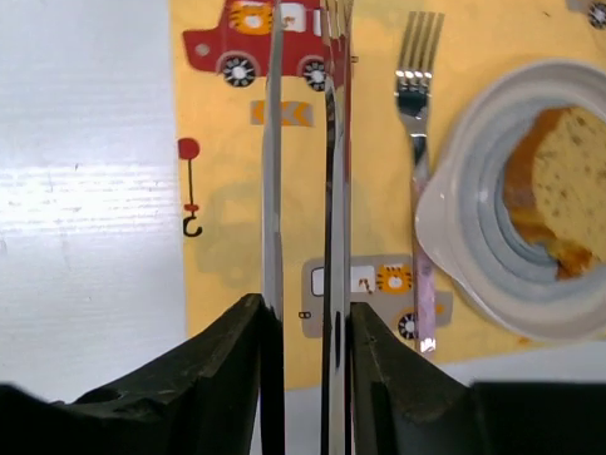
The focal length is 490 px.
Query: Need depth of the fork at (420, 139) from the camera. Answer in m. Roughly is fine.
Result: The fork at (420, 139) sits about 0.32 m away.
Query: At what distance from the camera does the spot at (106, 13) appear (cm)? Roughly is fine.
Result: It's 28 cm away.
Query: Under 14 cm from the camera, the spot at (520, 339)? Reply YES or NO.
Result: NO
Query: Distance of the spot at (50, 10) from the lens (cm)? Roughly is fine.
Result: The camera is 27 cm from the spot at (50, 10).
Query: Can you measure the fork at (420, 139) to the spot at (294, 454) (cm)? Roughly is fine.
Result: Close to 21 cm.
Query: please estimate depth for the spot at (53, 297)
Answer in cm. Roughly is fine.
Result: About 27 cm from the camera.
